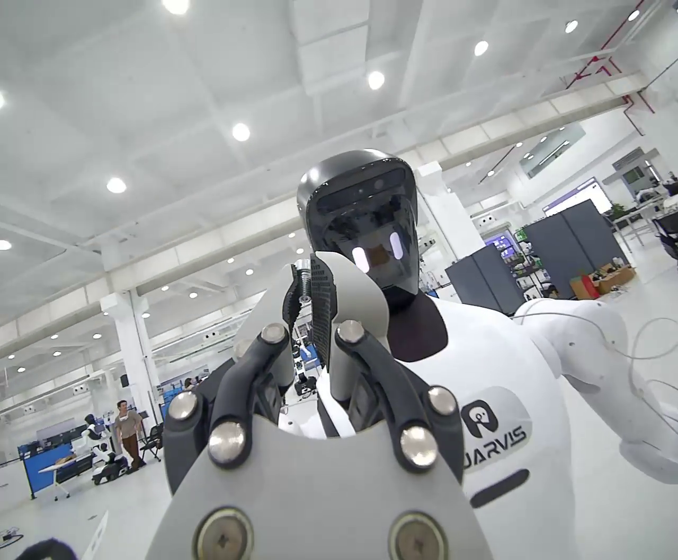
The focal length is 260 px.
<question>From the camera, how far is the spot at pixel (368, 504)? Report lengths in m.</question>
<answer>0.05</answer>
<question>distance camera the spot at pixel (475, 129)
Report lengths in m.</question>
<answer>5.30</answer>
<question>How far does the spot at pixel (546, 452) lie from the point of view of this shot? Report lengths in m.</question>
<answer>0.23</answer>
